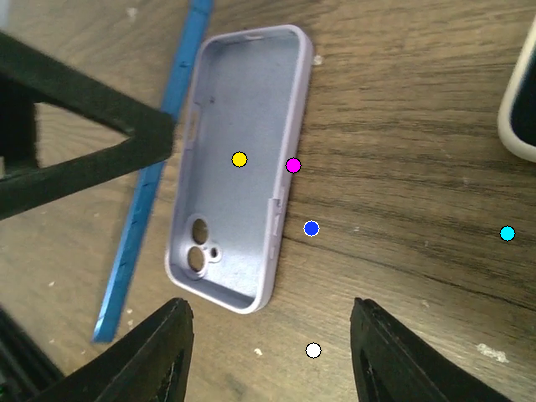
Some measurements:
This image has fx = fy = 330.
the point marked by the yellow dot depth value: 19.2 cm
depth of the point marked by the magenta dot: 17.0 cm
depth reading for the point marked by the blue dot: 16.2 cm
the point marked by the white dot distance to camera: 15.7 cm
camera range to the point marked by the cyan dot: 11.6 cm
